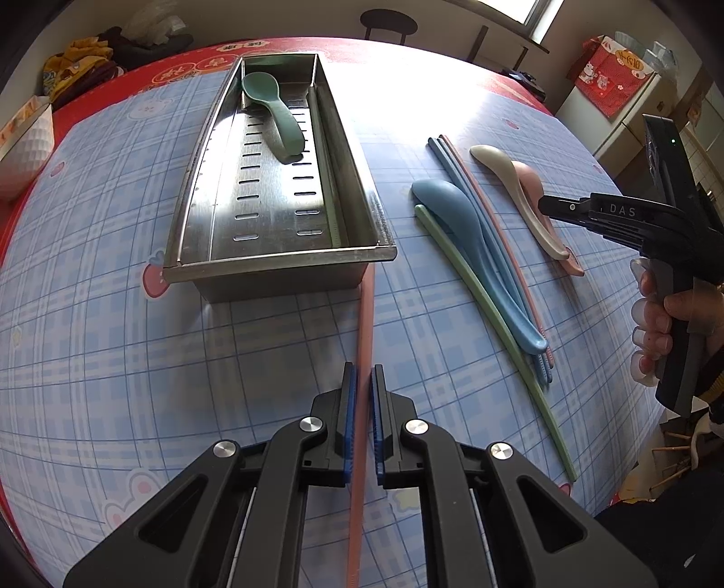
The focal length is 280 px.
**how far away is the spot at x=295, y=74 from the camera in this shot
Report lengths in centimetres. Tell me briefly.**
Somewhere near 23.1 centimetres.

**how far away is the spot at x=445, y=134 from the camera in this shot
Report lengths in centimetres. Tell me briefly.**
Somewhere near 24.2 centimetres.

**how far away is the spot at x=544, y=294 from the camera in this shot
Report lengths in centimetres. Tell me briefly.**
Somewhere near 17.8 centimetres.

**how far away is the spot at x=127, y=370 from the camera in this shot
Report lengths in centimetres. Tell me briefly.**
Somewhere near 10.5 centimetres.

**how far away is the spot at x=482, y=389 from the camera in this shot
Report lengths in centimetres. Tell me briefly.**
Somewhere near 13.9 centimetres.

